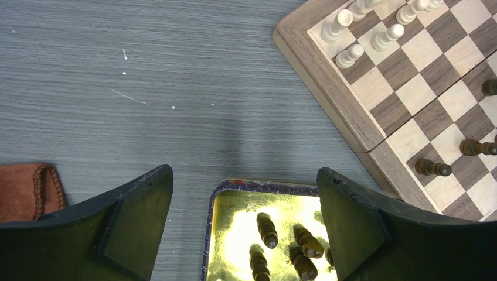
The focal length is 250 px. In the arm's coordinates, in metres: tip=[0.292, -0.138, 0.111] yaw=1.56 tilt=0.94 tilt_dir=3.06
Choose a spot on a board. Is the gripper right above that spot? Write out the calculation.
Board: pixel (373, 96)
Where the gripper would land: (235, 167)
Gap right in the image: about 0.123 m
Gap up in the image: about 0.065 m
Image right, in the arm's axes = (cos(yaw), sin(yaw)) = (cos(1.56), sin(1.56)) = (0.011, 1.000)
Image up, in the arm's axes = (-sin(yaw), cos(yaw)) = (-1.000, 0.011)
Move = gap right * image right + gap up * image up = 0.123 * (0.011, 1.000) + 0.065 * (-1.000, 0.011) = (-0.064, 0.124) m
Target = tip + move = (0.292, -0.138) + (-0.064, 0.124) = (0.228, -0.014) m
Length of the move = sqrt((-0.064)^2 + 0.124^2) = 0.140 m
Lined up (within 0.02 m)? 0.140 >= 0.02, so no
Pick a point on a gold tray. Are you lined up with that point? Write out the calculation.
Gold tray: pixel (242, 198)
Where the gripper would land: (235, 167)
Gap right in the image: about 0.005 m
Gap up in the image: about -0.029 m
Image right, in the arm's axes = (cos(yaw), sin(yaw)) = (cos(1.56), sin(1.56)) = (0.011, 1.000)
Image up, in the arm's axes = (-sin(yaw), cos(yaw)) = (-1.000, 0.011)
Move = gap right * image right + gap up * image up = 0.005 * (0.011, 1.000) + (-0.029) * (-1.000, 0.011) = (0.029, 0.005) m
Target = tip + move = (0.292, -0.138) + (0.029, 0.005) = (0.321, -0.133) m
Length of the move = sqrt(0.029^2 + 0.005^2) = 0.029 m
Lined up (within 0.02 m)? 0.029 >= 0.02, so no
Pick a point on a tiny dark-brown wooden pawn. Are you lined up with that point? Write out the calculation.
Tiny dark-brown wooden pawn: pixel (473, 148)
Where the gripper would land: (235, 167)
Gap right in the image: about 0.212 m
Gap up in the image: about 0.017 m
Image right, in the arm's axes = (cos(yaw), sin(yaw)) = (cos(1.56), sin(1.56)) = (0.011, 1.000)
Image up, in the arm's axes = (-sin(yaw), cos(yaw)) = (-1.000, 0.011)
Move = gap right * image right + gap up * image up = 0.212 * (0.011, 1.000) + 0.017 * (-1.000, 0.011) = (-0.015, 0.212) m
Target = tip + move = (0.292, -0.138) + (-0.015, 0.212) = (0.277, 0.074) m
Length of the move = sqrt((-0.015)^2 + 0.212^2) = 0.213 m
Lined up (within 0.02 m)? 0.213 >= 0.02, so no
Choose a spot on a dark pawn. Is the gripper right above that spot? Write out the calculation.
Dark pawn: pixel (428, 168)
Where the gripper would land: (235, 167)
Gap right in the image: about 0.166 m
Gap up in the image: about 0.000 m
Image right, in the arm's axes = (cos(yaw), sin(yaw)) = (cos(1.56), sin(1.56)) = (0.011, 1.000)
Image up, in the arm's axes = (-sin(yaw), cos(yaw)) = (-1.000, 0.011)
Move = gap right * image right + gap up * image up = 0.166 * (0.011, 1.000) + 0.000 * (-1.000, 0.011) = (0.002, 0.166) m
Target = tip + move = (0.292, -0.138) + (0.002, 0.166) = (0.294, 0.028) m
Length of the move = sqrt(0.002^2 + 0.166^2) = 0.166 m
Lined up (within 0.02 m)? 0.166 >= 0.02, so no
